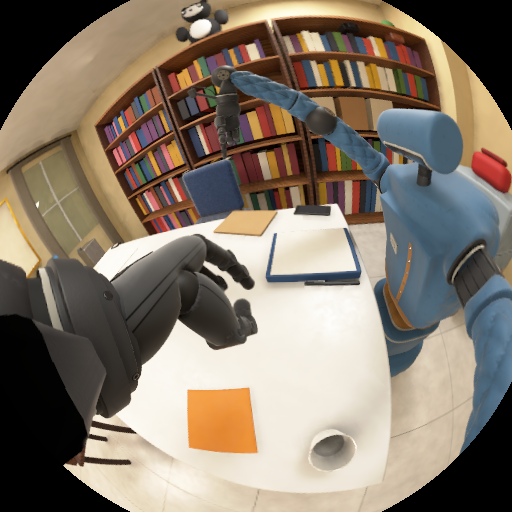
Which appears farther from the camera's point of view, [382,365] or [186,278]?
[382,365]

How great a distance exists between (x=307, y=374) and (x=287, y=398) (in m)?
0.063

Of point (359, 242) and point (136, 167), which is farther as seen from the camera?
point (136, 167)

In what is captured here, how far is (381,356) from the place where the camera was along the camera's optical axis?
0.793 ft

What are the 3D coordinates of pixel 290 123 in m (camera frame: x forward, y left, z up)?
(1.261, -0.325, 1.249)

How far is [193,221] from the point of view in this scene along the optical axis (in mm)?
2245

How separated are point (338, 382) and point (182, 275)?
34.2 cm

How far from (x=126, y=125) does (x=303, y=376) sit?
9.111 feet

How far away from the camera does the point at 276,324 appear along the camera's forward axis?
37.7cm

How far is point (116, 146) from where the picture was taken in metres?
1.552

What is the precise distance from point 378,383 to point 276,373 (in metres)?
0.212

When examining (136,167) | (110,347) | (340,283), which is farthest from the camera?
(136,167)

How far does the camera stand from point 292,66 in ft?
2.529

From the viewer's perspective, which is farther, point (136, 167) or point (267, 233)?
point (136, 167)

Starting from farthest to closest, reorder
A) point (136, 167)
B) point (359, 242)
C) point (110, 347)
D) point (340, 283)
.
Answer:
point (136, 167) → point (359, 242) → point (340, 283) → point (110, 347)

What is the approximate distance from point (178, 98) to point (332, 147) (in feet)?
5.582

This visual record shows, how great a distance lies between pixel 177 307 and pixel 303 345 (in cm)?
33.2

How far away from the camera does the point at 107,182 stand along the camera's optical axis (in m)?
2.406

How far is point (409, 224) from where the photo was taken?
0.958ft

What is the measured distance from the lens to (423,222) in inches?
9.67

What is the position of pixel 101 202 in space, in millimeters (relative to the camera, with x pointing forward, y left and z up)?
(2566, 3403, 1178)

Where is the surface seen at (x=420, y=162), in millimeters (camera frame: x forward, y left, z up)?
(177, -304, 173)

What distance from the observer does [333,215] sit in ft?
2.093
